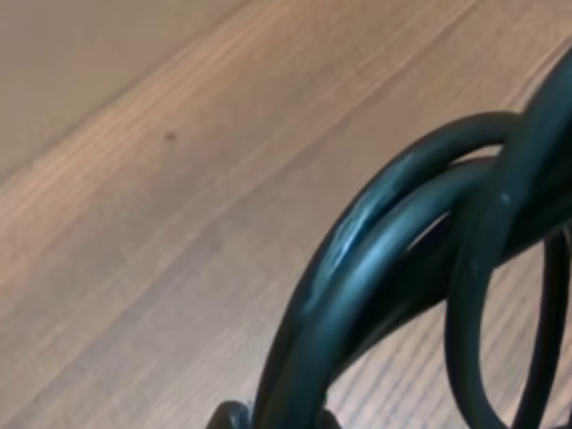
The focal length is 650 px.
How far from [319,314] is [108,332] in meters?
0.340

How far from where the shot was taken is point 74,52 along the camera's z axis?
48.6 cm

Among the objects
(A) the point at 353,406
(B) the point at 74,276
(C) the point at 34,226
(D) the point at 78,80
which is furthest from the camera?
(D) the point at 78,80

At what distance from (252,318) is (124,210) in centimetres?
13.0

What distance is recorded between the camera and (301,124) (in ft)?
1.621

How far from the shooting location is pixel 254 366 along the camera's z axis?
14.97 inches

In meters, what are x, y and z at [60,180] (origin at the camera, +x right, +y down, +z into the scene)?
(-0.168, -0.025, 0.484)

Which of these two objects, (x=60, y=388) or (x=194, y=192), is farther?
(x=194, y=192)

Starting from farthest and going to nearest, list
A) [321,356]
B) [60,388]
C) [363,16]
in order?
[363,16] > [60,388] > [321,356]

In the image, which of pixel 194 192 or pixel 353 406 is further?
pixel 194 192

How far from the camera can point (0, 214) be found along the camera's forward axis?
471 millimetres

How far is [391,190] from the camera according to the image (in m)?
0.096

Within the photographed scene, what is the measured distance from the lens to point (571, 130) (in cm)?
8.2

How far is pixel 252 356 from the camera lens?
0.385 m

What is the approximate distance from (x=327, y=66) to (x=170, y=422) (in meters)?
0.306

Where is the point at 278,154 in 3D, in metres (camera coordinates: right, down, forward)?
(-0.006, -0.044, 0.479)

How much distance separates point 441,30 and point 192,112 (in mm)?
220

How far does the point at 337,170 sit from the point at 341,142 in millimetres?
27

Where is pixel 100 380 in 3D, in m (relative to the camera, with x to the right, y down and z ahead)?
(-0.110, 0.098, 0.385)

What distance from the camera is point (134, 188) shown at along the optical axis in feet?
1.552

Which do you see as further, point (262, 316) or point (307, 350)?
point (262, 316)

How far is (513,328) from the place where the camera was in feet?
1.243

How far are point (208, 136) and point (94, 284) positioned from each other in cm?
14.3
